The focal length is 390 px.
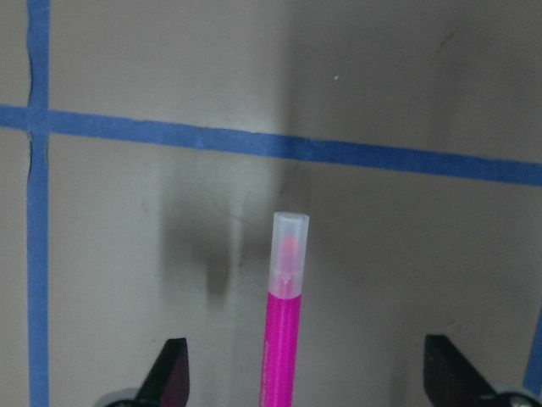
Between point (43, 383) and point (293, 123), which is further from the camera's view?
point (43, 383)

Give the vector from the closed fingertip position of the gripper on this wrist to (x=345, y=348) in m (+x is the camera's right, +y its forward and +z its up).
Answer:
(0.022, 0.024, -0.010)

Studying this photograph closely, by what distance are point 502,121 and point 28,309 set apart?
230mm

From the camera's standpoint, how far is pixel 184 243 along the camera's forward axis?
17.8 cm

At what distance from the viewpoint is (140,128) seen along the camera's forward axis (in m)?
0.170

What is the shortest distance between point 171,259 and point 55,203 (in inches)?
2.27

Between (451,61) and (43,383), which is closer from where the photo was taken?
(451,61)

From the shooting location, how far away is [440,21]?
0.158 metres

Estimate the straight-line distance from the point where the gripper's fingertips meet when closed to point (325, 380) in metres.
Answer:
0.040

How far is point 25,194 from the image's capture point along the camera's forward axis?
176mm

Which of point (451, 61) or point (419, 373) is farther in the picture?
point (419, 373)

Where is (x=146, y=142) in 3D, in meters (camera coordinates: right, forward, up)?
(-0.056, 0.171, 0.026)

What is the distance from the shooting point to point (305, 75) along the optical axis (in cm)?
16.4

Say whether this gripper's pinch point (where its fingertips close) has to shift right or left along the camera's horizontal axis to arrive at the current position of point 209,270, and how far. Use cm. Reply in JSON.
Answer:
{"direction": "left", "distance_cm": 4.2}

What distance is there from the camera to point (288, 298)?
153 millimetres

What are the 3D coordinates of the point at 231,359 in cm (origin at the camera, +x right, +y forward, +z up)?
(-2.1, 18.8, -7.5)

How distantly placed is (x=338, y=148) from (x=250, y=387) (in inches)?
4.77

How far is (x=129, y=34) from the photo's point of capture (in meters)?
0.163

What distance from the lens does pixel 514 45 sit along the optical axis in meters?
0.158

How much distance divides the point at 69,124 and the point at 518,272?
0.209 metres

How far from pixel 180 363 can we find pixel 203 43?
12.5 centimetres

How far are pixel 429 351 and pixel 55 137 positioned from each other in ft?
0.575

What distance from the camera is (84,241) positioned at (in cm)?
17.9

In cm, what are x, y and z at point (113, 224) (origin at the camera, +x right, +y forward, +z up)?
(-7.3, 17.7, -1.0)

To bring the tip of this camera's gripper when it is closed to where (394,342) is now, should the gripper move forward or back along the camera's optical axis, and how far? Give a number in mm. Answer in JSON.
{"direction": "forward", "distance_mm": 22}
